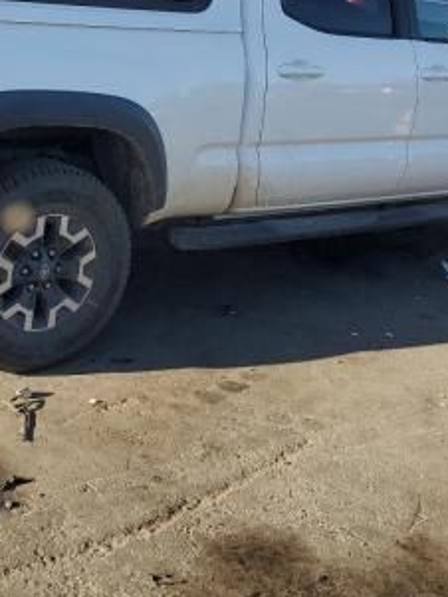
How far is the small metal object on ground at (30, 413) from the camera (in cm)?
411.3
